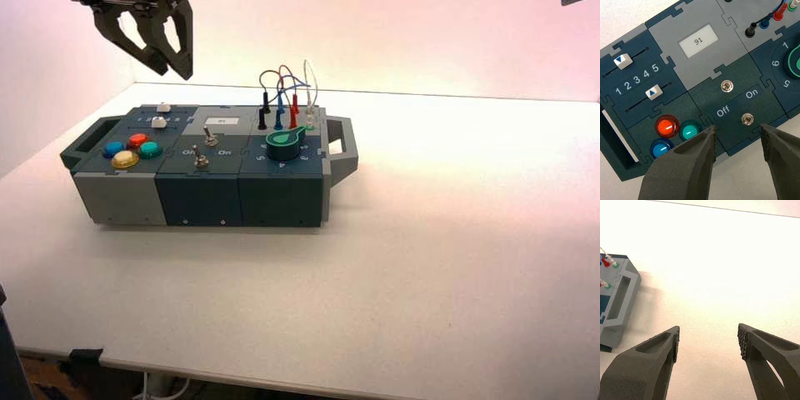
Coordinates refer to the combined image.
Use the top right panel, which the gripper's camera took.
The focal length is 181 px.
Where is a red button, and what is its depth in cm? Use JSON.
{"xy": [666, 125], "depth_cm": 24.4}
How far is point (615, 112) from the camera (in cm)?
24.9
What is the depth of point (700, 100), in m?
0.25
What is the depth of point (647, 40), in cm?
24.5
